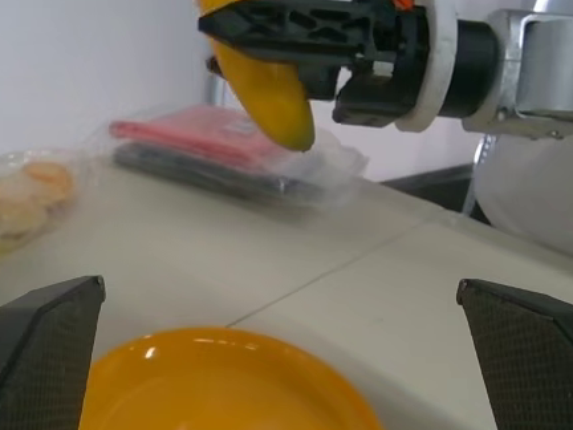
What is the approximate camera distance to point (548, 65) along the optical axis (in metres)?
0.259

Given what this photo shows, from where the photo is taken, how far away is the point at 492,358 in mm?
92

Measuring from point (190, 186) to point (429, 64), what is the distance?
1.542 ft

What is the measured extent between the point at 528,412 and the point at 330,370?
0.935ft

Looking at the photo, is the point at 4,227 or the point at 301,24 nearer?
the point at 301,24

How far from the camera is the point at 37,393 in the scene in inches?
2.56

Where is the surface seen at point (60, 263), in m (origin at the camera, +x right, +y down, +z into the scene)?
(-0.205, 0.044, 0.458)

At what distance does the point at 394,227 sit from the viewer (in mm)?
665

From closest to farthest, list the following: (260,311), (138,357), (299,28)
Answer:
(299,28) → (138,357) → (260,311)

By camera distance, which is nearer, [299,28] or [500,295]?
[500,295]

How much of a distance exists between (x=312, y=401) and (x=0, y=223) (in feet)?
1.082

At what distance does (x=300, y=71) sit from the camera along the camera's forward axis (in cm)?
25.9

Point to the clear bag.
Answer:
(3, 205)

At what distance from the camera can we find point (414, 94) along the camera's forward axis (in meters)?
0.253

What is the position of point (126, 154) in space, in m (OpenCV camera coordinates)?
(-0.211, -0.080, 0.683)

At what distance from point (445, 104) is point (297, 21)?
0.084 metres

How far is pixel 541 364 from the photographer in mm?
78

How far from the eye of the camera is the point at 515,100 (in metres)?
0.263
